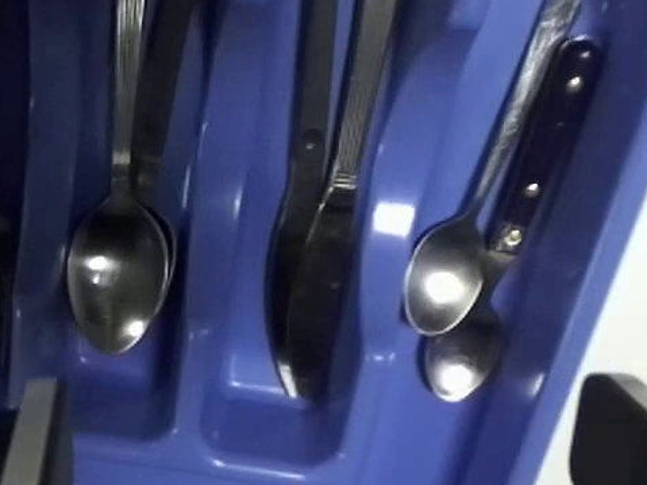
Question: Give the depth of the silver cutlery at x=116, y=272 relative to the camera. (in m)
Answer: 0.368 m

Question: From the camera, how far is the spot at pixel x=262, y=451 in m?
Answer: 0.401 m

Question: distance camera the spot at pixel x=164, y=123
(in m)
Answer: 0.359 m

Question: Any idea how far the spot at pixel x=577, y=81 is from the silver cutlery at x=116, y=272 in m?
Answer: 0.187 m

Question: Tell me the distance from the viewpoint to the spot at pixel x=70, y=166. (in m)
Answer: 0.365 m

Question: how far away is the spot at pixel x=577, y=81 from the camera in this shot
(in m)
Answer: 0.369 m

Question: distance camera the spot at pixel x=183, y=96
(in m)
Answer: 0.361 m

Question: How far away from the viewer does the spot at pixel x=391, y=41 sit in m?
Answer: 0.363 m

